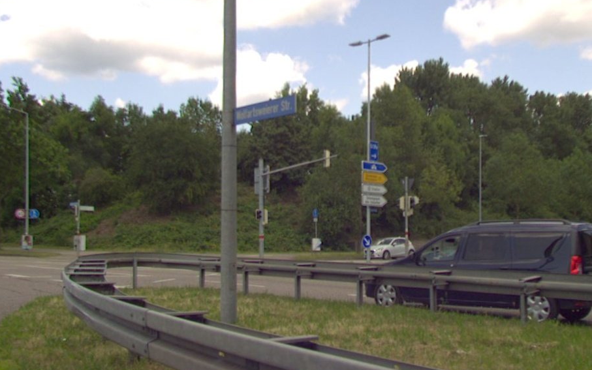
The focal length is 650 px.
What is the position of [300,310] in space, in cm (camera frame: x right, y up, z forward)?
(8, -176, 936)

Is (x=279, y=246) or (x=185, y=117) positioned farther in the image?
(x=185, y=117)

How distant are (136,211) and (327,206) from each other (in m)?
16.9

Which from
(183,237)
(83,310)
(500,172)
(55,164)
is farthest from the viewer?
(500,172)

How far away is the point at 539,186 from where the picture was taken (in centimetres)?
5889

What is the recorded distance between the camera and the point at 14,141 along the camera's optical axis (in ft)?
152

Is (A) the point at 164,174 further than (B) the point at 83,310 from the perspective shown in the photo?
Yes

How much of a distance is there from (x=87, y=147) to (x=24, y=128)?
1702cm

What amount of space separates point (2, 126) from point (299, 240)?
2396 cm

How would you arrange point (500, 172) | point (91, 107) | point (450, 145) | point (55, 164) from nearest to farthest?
1. point (55, 164)
2. point (500, 172)
3. point (91, 107)
4. point (450, 145)

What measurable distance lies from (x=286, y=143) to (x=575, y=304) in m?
53.0

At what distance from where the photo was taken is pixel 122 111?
71.7m

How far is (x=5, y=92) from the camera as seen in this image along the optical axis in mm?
48906

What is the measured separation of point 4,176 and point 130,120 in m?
21.8

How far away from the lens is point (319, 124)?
228 ft

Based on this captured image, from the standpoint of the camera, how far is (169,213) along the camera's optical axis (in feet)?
183

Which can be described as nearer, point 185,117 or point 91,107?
point 91,107

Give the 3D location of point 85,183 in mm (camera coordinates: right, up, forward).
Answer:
(-19344, 52, 61029)

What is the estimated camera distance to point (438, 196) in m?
53.5

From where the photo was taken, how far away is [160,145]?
54617mm

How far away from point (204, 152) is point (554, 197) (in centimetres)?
3307

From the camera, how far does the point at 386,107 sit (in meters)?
65.5

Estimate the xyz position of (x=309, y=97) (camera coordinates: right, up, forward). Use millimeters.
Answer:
(1585, 9988, 77222)
